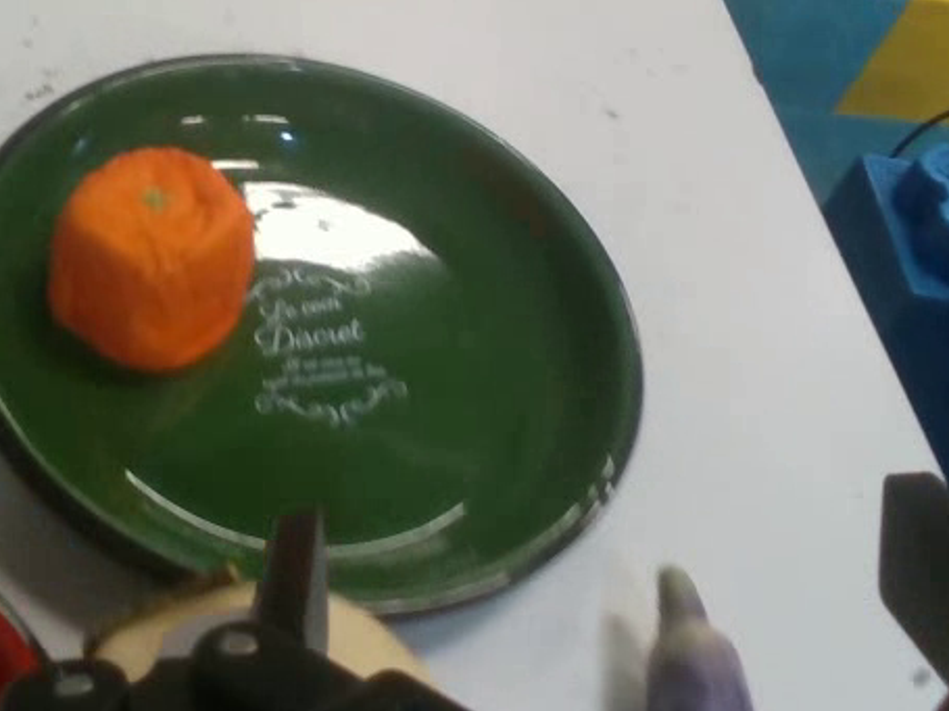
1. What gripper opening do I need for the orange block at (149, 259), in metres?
I'd estimate 0.063 metres.
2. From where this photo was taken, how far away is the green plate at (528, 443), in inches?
Approximately 16.8 inches.
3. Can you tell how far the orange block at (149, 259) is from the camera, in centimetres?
37.8 centimetres from the camera.
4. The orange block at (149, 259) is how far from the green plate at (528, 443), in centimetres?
It's about 14.4 centimetres.
